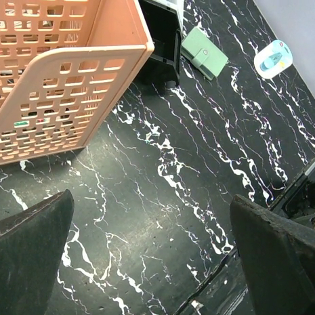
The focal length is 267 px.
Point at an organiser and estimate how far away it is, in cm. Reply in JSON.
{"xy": [42, 74], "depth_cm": 18.6}
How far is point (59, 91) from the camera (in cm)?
23.4
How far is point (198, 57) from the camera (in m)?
0.561
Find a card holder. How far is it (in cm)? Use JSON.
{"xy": [204, 60], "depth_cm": 56.6}
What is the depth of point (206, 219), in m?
0.506
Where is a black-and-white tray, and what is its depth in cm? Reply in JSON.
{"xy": [161, 40], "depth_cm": 51.4}
